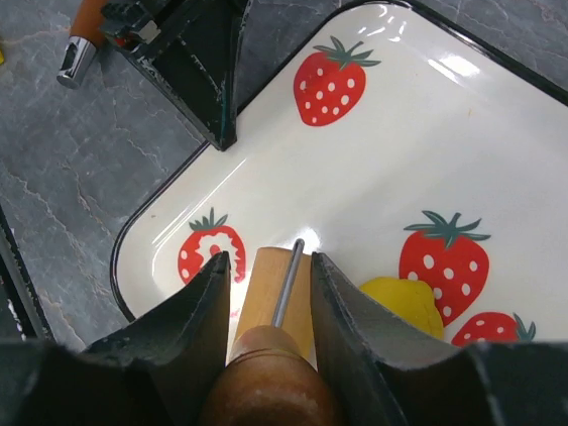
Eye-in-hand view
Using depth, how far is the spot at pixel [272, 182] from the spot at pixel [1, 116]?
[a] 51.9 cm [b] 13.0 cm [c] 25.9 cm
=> [c] 25.9 cm
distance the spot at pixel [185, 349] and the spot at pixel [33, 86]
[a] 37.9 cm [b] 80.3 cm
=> [a] 37.9 cm
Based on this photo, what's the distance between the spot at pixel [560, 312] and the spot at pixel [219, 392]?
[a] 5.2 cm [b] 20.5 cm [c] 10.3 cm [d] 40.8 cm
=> [b] 20.5 cm
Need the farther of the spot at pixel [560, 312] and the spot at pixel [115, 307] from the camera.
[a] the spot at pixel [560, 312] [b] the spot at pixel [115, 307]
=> [b] the spot at pixel [115, 307]
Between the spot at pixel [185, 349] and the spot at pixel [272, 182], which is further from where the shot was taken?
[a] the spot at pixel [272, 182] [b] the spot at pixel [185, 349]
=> [a] the spot at pixel [272, 182]
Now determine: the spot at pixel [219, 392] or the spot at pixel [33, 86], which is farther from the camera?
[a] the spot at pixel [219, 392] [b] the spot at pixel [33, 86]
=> [b] the spot at pixel [33, 86]
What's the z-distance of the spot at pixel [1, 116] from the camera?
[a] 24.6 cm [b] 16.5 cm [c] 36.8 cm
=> [c] 36.8 cm
